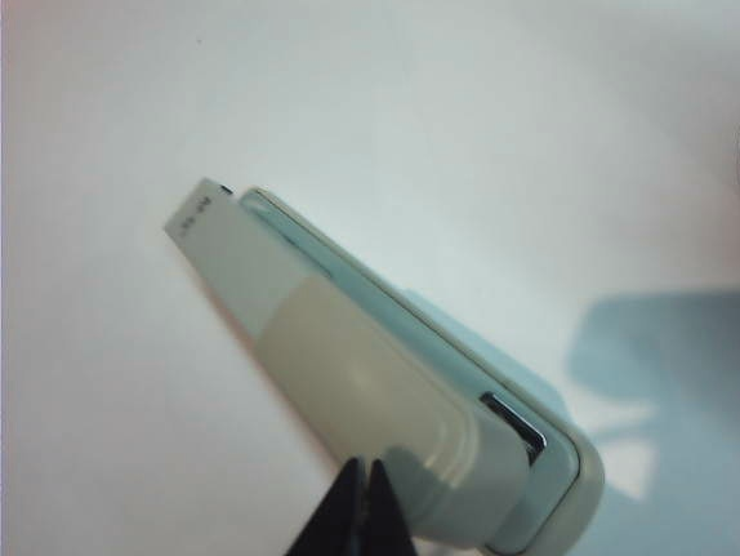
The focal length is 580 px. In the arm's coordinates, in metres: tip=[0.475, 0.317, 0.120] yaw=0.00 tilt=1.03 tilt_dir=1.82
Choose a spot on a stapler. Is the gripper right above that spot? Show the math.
Stapler: pixel (491, 475)
Where the gripper would land: (408, 479)
Error right in the image ≈ 0.014 m
Error up in the image ≈ 0.001 m
Image right, in the arm's axes = (cos(yaw), sin(yaw)) = (cos(0.00), sin(0.00)) = (1.000, 0.000)
Image up, in the arm's axes = (-sin(yaw), cos(yaw)) = (0.000, 1.000)
Move = error right × image right + error up × image up = 0.014 × (1.000, 0.000) + 0.001 × (0.000, 1.000) = (0.014, 0.001) m
Target = tip + move = (0.475, 0.317) + (0.014, 0.001) = (0.489, 0.318) m
Distance to move = √(0.014² + 0.001²) = 0.014 m
Lined up (within 0.02 m)? 0.014 < 0.02, so yes
